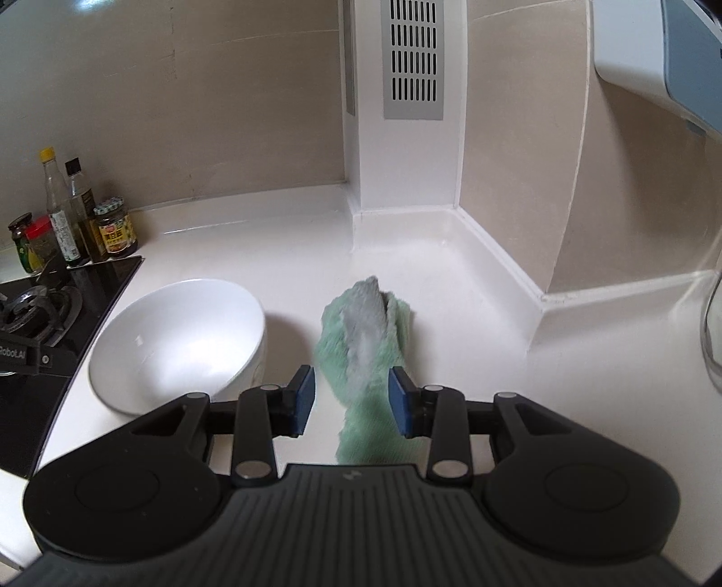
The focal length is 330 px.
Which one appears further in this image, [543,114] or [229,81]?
[229,81]

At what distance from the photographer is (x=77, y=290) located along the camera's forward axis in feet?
1.47

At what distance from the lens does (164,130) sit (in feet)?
1.64

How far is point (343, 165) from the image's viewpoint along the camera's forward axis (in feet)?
1.96

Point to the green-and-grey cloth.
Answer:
[365,334]

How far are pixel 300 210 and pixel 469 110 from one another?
13.68 inches

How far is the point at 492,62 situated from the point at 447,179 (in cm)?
19.5

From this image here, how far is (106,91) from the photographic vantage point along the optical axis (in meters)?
0.42

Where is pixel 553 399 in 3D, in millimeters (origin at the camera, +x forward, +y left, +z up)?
(264, -193, -91)

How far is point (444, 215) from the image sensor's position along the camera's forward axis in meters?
0.48

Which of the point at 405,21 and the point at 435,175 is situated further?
the point at 435,175

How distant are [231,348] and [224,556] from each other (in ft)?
0.95

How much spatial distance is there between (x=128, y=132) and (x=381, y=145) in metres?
0.46

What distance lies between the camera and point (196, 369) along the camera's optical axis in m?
0.31

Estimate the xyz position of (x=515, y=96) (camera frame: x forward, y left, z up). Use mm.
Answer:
(277, -178, 211)

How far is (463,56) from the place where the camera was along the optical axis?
0.35 metres

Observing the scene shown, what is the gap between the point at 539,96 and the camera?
23.7 centimetres
